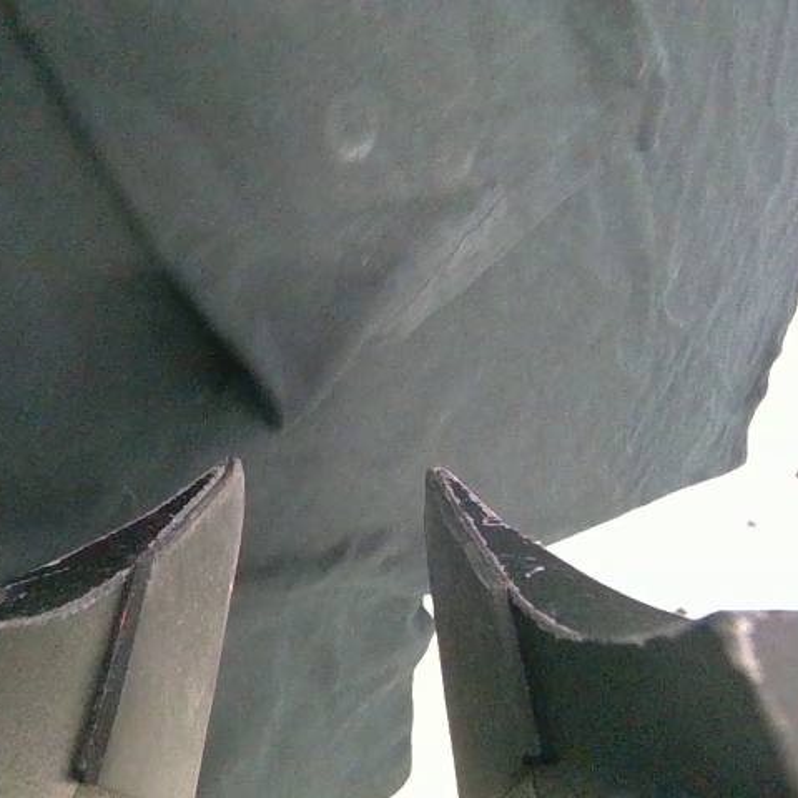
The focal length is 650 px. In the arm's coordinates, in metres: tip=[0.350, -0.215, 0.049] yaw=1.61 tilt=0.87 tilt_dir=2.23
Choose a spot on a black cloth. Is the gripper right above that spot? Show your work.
Black cloth: at (354, 245)
Spot straight below the gripper: (247, 431)
Error right in the picture ≈ 0.035 m
Error up in the picture ≈ 0.045 m
Picture right, in the arm's axes = (cos(yaw), sin(yaw)) = (cos(1.61), sin(1.61)) = (-0.039, 0.999)
Picture up, in the arm's axes = (-sin(yaw), cos(yaw)) = (-0.999, -0.039)
Move = error right × picture right + error up × picture up = 0.035 × (-0.039, 0.999) + 0.045 × (-0.999, -0.039) = (-0.046, 0.033) m
Target = tip + move = (0.350, -0.215) + (-0.046, 0.033) = (0.304, -0.182) m
Distance to move = √((-0.046)² + 0.033²) = 0.057 m
Lined up (within 0.02 m)? 0.057 ≥ 0.02, so no
